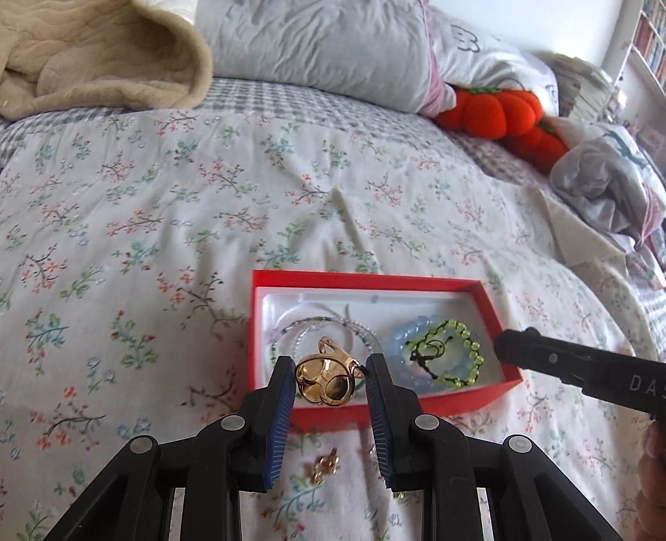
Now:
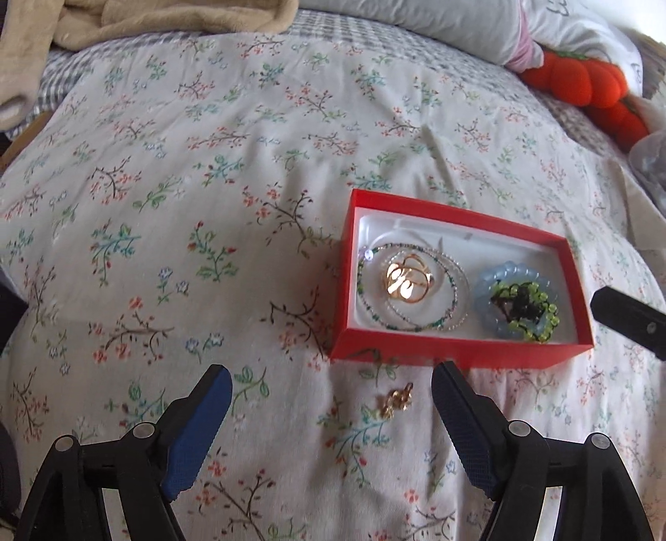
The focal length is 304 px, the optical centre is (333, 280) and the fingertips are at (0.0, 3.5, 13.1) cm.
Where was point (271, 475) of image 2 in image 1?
out of view
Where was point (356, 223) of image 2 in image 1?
[259, 304]
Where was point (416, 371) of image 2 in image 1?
[341, 435]
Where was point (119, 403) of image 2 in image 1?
[66, 486]
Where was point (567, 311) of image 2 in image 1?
[488, 351]
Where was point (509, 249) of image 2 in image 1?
[420, 302]
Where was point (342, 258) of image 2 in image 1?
[248, 341]
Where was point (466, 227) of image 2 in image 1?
[372, 291]
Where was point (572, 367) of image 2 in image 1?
[509, 400]
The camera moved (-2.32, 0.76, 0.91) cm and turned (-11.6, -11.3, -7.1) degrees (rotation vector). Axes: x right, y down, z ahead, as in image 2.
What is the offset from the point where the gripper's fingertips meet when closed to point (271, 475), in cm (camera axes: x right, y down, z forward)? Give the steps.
Match in image 1: out of view, so can't triangulate
Estimated depth ≈ 14.6 cm
Right of the camera ≈ -3.6 cm
Down from the camera ≈ 11.2 cm
Offset = (right, down, depth) − fingertips = (-3.6, 11.2, 14.6) − (0.0, 3.5, 13.1) = (-3.6, 7.7, 1.5) cm
If I closed now, would that point be between the fingertips? no
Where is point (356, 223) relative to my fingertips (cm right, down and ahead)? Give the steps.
Match in image 1: (259, 304)
Lens distortion: too large to triangulate
Estimated depth ≈ 19.4 cm
Right of the camera = (x − centre x) × depth ÷ focal length = (356 − 333) × 19.4 ÷ 304 = 1.5 cm
Down from the camera = (y − centre y) × depth ÷ focal length = (223 − 280) × 19.4 ÷ 304 = -3.6 cm
Offset = (right, down, depth) − fingertips = (1.5, -3.6, 19.4) − (0.0, 3.5, 13.1) = (1.5, -7.1, 6.3) cm
If I closed now, would that point be between the fingertips? no
